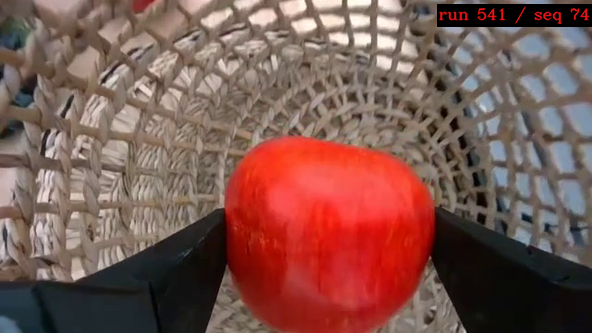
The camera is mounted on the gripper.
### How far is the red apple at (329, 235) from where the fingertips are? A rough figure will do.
~3 cm

